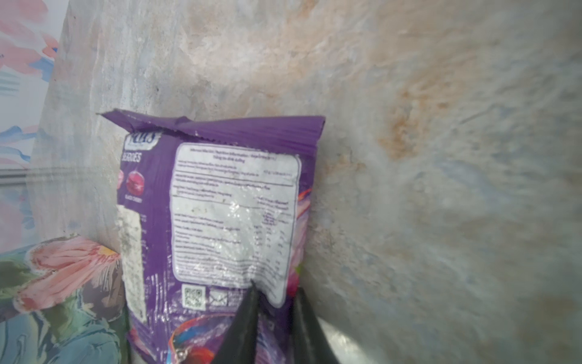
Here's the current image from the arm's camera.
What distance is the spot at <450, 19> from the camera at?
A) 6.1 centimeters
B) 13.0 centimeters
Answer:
A)
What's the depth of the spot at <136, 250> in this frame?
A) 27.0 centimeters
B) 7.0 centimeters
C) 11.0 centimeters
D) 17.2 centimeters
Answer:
C)
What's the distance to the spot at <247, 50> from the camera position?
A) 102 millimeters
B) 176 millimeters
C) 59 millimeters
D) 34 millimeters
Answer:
A)
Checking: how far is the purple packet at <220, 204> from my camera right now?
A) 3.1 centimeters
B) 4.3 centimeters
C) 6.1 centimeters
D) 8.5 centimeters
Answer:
D)
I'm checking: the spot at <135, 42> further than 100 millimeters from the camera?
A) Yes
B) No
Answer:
A)
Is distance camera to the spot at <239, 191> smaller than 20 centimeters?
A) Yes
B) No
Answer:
A)
